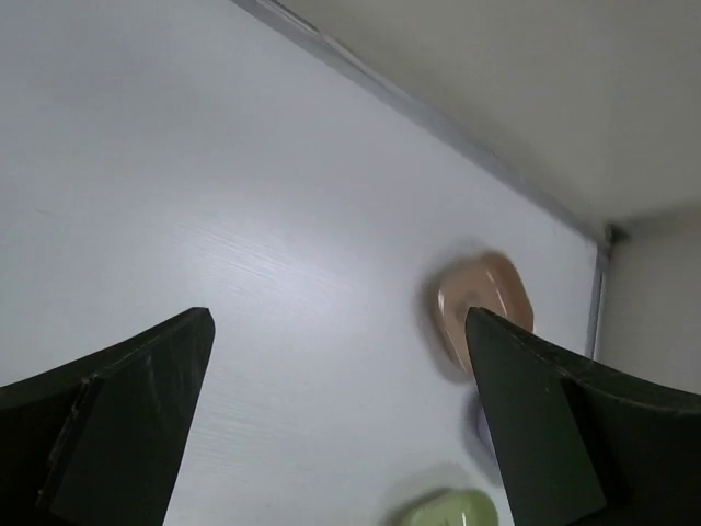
(1) Next: depth of pixel (338, 47) minus depth of pixel (554, 395).
Options: 1176 millimeters | 684 millimeters | 398 millimeters
Solution: 398 millimeters
(2) Next: depth of pixel (173, 56) minus depth of pixel (193, 362).
Options: 132 millimeters | 260 millimeters
Solution: 260 millimeters
(3) Next: depth of pixel (342, 461) minus depth of pixel (101, 341).
Options: 146 millimeters | 91 millimeters | 236 millimeters | 56 millimeters
Solution: 91 millimeters
(4) Distance of pixel (336, 196) from camera < 1000 millimeters?
Options: Yes | No
Solution: Yes
(5) If you measured straight from pixel (173, 56) to pixel (193, 362) with a ruler, what would you get?
Options: 1710 millimeters | 363 millimeters | 609 millimeters | 1020 millimeters
Solution: 363 millimeters
